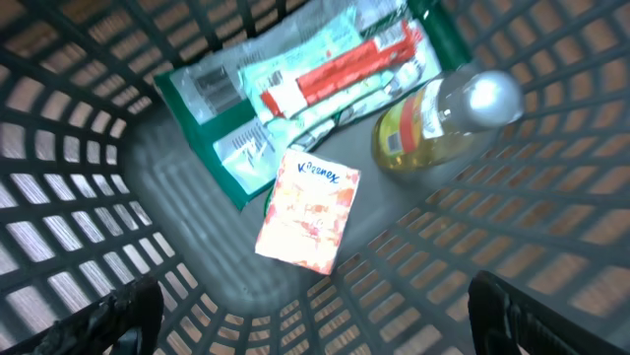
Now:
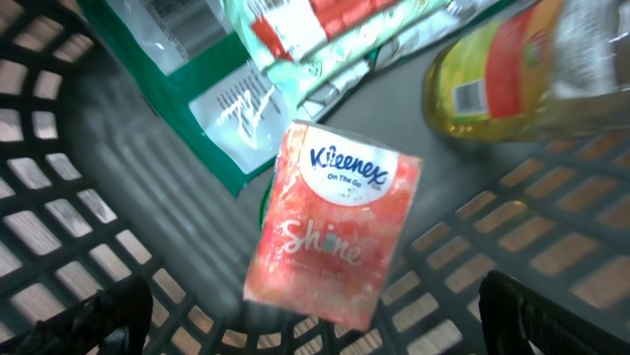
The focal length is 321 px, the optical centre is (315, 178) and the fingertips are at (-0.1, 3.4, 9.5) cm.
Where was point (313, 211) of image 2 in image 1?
[299, 197]
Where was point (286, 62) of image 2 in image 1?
[281, 119]
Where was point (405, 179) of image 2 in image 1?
[350, 181]
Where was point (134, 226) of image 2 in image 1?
[163, 230]
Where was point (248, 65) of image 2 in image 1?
[255, 120]
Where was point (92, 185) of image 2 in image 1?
[136, 199]
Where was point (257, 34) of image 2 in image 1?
[263, 100]
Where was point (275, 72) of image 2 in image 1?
[272, 125]
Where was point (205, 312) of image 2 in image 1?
[211, 299]
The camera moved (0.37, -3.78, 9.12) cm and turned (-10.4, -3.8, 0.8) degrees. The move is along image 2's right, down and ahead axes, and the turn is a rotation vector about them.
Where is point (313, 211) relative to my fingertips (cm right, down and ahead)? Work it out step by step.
Match in image 1: (299, 197)
Lens distortion: small
With the camera's turn undone = (299, 197) rotated by (10.4, 3.8, -0.8) degrees = (320, 139)
Disparity in y = 139 - 211 = -72 px
Pixels from centre = 139 - 178 = -39 px
Depth = (focal length * move down - pixels from centre * move ahead) / disparity = (321 * (-3.78) - (-39) * 9.12) / (-72) = (-1213.38 - (-355.68)) / (-72) = -857.7 / (-72) = 11.9 cm
Right of the camera = (x - centre x) * depth / focal length = (313 - 315) * 11.9 / 321 = -0.1 cm
Down from the camera = (y - centre y) * depth / focal length = (211 - 178) * 11.9 / 321 = 1.2 cm
Offset = (right, down, depth) - fingertips = (-0.1, 1.2, 11.9) - (-0.1, 3.4, 9.5) = (0.0, -2.2, 2.4) cm
If I closed now, would that point be between the fingertips? no
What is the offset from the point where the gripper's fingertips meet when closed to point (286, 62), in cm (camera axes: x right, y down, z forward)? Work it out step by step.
Match in image 1: (281, 119)
Lens distortion: small
With the camera's turn undone = (281, 119) rotated by (10.4, 3.8, -0.8) degrees = (300, 57)
Disparity in x = 300 - 286 = 14 px
Pixels from centre = 300 - 315 = -15 px
Depth = (focal length * move right - pixels from centre * move ahead) / disparity = (321 * 0.37 - (-15) * 9.12) / 14 = (118.77 - (-136.8)) / 14 = 255.57 / 14 = 18.3 cm
Right of the camera = (x - centre x) * depth / focal length = (286 - 315) * 18.3 / 321 = -1.7 cm
Down from the camera = (y - centre y) * depth / focal length = (62 - 178) * 18.3 / 321 = -6.6 cm
Offset = (right, down, depth) - fingertips = (-1.7, -6.6, 18.3) - (-0.1, 3.4, 9.5) = (-1.6, -10.0, 8.8) cm
If I closed now, would that point be between the fingertips? no
